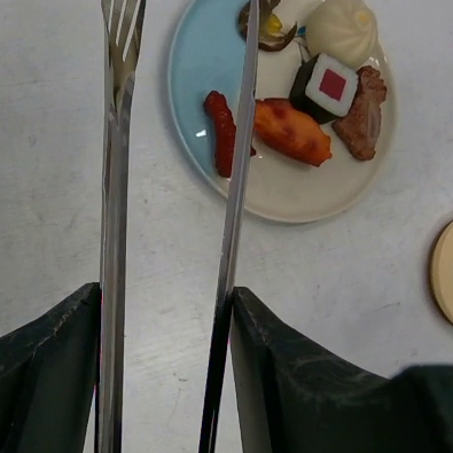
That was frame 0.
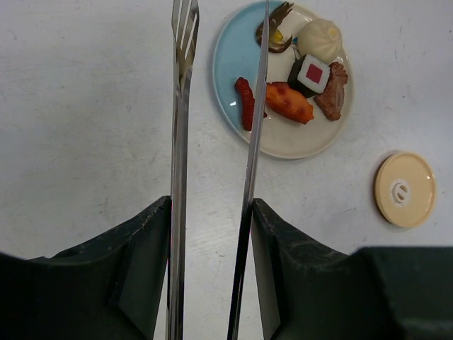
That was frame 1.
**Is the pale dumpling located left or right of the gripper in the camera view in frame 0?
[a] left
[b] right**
b

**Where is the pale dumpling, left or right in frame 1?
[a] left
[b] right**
b

